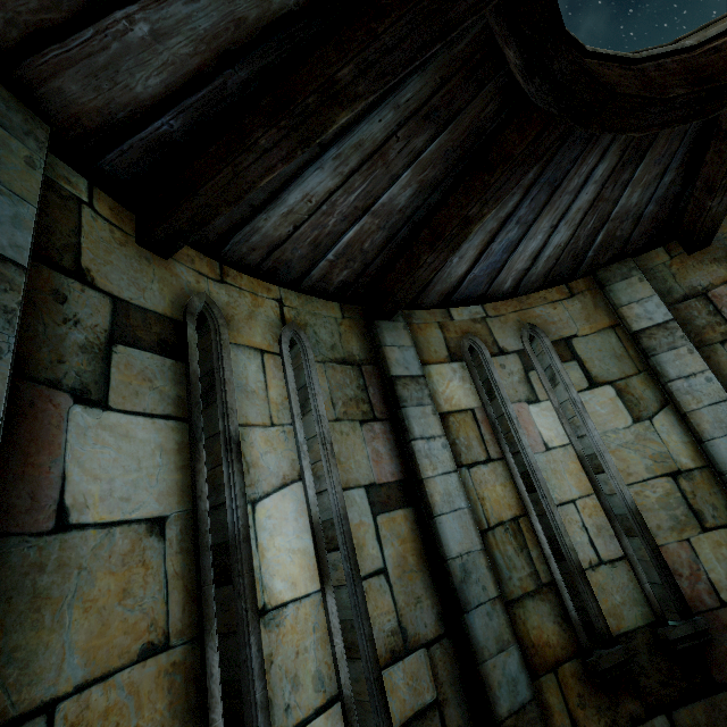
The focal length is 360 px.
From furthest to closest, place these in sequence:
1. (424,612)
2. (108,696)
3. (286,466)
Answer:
(424,612) > (286,466) > (108,696)

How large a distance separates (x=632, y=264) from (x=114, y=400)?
6058 mm

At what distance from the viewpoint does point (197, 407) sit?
238 centimetres

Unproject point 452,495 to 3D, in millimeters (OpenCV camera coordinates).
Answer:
(881, 1308, 3592)

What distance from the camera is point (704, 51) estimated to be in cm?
266

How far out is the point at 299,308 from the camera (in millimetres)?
3809

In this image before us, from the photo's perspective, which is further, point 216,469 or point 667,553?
point 667,553

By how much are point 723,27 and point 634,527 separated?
446 cm

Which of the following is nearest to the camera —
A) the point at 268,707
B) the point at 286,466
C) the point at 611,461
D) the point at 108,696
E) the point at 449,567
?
the point at 108,696

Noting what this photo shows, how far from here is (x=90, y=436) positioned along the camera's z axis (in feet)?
5.81

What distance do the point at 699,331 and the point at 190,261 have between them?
5.81m

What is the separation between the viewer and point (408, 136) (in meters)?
2.62

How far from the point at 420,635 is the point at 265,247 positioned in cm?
349

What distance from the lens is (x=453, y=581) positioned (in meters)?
3.18

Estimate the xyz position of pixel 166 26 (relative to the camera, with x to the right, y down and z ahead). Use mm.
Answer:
(-972, -1660, 1792)

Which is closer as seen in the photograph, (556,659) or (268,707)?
(268,707)

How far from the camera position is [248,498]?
2.46m

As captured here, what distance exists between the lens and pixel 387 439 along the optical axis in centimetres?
370

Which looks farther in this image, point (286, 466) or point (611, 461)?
point (611, 461)

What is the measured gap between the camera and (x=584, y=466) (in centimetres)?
422

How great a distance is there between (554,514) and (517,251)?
2.97 meters

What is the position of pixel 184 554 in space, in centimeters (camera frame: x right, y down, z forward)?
(-97, 104, 197)

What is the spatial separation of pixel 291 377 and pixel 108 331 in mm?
1448
